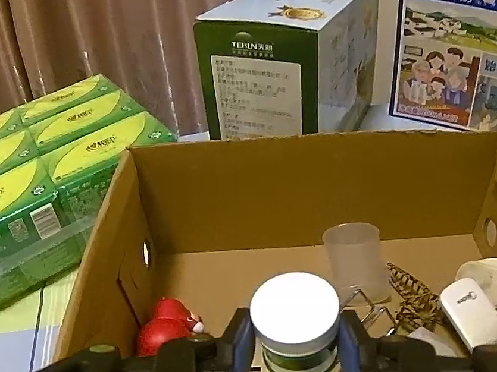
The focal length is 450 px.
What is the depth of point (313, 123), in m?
0.415
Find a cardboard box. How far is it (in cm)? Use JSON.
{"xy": [285, 54], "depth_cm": 37.9}
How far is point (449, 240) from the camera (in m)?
0.443
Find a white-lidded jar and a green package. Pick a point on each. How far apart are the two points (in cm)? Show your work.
White-lidded jar: pixel (295, 309), depth ≈ 14.5 cm
Green package: pixel (96, 86), depth ≈ 52.5 cm
Offset across the image ≈ 32.9 cm
Depth offset = 52.5 − 14.5 = 38.0 cm
Straight-line distance = √(offset across the image² + depth offset²) = √(32.9² + 38.0²) = 50.3 cm
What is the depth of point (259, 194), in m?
0.390
